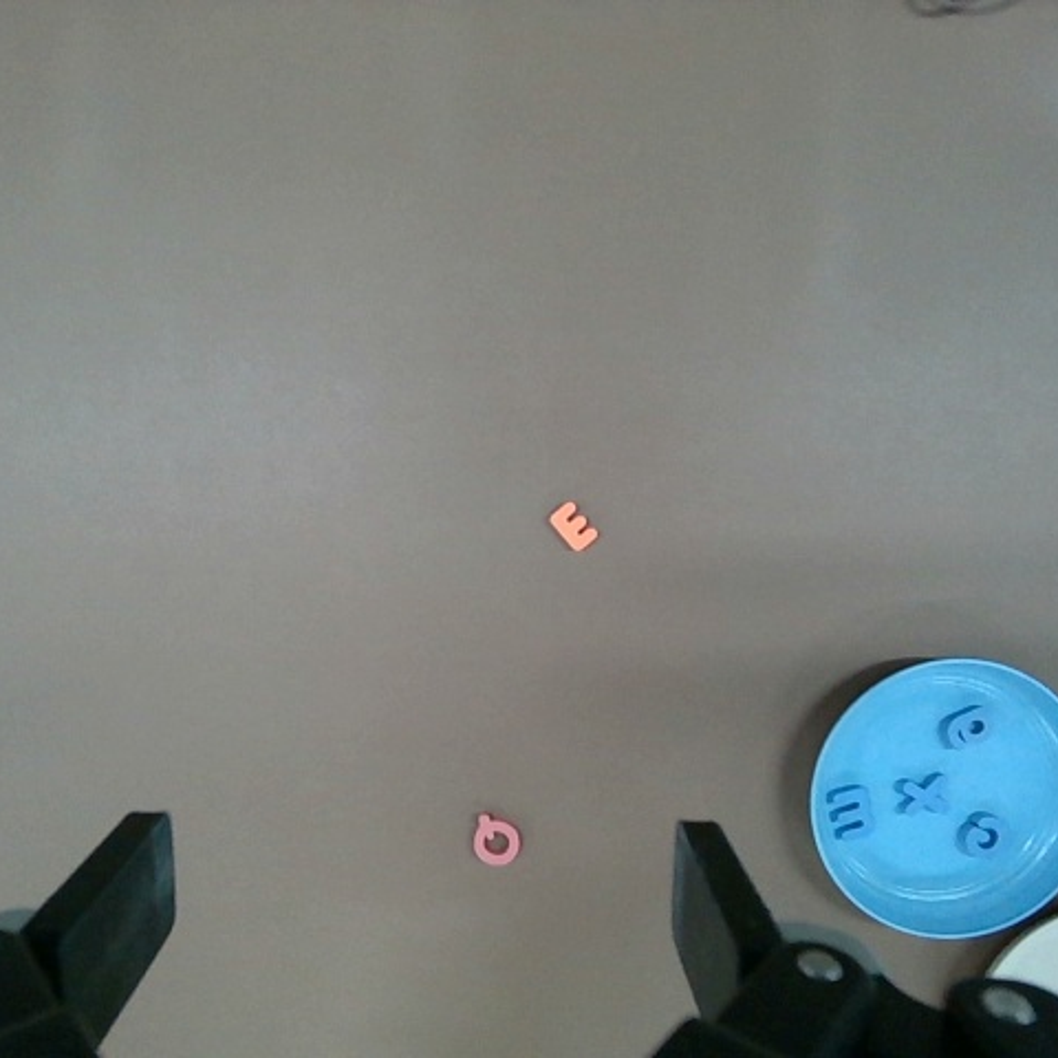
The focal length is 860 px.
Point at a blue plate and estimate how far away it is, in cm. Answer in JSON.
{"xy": [1050, 772], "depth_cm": 59.7}
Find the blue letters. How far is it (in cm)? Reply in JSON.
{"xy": [918, 794], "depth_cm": 60.4}
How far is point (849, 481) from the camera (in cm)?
59.8
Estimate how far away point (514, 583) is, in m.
0.605
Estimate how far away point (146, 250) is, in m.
0.592
